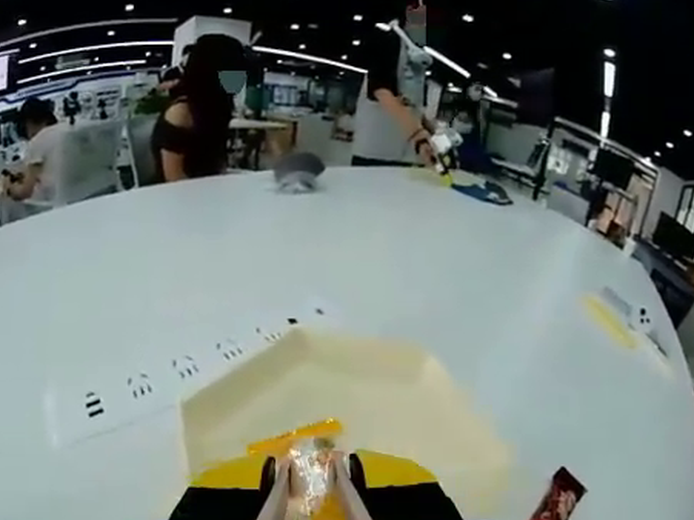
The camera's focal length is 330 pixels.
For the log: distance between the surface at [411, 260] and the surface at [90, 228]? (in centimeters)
About 53.2 cm, straight-line.
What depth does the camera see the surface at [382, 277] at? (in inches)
Somewhere near 16.5 in.
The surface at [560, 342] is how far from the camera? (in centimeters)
Estimated at 36.3 cm.
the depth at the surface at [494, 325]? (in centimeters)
The camera is 36.7 cm from the surface at [494, 325].
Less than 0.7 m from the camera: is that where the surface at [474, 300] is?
Yep
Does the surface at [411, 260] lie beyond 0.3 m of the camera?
Yep
